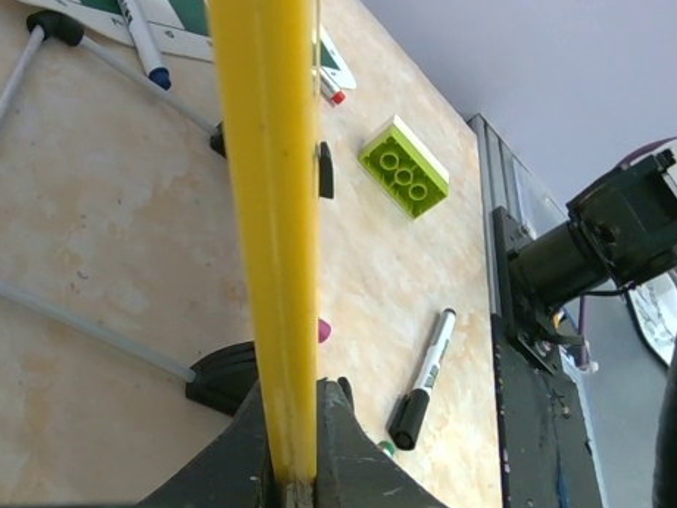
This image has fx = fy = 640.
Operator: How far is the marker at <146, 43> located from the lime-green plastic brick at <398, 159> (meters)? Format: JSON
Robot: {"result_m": 0.209}
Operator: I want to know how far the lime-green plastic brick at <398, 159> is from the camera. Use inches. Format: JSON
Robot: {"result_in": 18.3}
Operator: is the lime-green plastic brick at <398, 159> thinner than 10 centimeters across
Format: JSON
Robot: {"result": true}
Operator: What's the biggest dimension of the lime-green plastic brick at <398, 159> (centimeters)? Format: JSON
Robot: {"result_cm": 6.8}
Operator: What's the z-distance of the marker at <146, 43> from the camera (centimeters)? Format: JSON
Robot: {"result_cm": 32.1}
